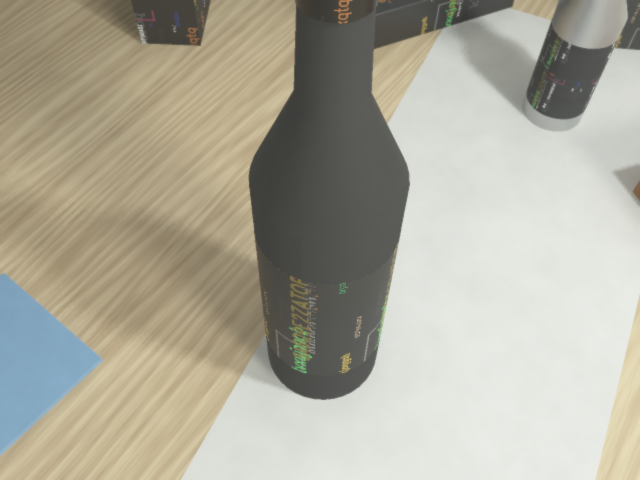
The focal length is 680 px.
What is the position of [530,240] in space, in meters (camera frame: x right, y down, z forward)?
(0.163, 0.000, 0.528)

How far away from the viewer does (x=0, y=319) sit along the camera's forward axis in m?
0.478

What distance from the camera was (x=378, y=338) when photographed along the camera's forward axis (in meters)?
0.424

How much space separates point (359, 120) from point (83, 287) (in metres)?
0.306

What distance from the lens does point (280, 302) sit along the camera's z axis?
1.184 feet

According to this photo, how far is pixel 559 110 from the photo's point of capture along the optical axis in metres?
0.573

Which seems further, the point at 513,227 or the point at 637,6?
the point at 637,6

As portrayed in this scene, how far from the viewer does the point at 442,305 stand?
49.4 cm

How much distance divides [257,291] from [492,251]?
0.182 metres

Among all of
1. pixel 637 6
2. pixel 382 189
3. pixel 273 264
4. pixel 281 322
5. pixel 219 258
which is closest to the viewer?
pixel 382 189

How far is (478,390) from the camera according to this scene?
0.457 m

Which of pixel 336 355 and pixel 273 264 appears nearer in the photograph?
pixel 273 264

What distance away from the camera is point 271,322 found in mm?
396

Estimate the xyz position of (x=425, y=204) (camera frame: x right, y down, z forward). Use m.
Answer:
(0.085, -0.029, 0.546)

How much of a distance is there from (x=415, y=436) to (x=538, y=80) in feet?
1.035

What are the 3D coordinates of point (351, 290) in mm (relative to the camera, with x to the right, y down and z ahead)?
(16, 25, 337)

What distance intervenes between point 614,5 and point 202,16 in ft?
1.199

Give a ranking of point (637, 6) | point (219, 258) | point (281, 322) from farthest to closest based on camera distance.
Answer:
point (637, 6), point (219, 258), point (281, 322)

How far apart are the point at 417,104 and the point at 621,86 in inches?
7.58

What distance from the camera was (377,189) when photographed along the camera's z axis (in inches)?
11.53

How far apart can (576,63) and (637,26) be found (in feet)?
0.500

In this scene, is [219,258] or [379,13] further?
[379,13]

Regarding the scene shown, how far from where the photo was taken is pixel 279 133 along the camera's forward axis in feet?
0.944
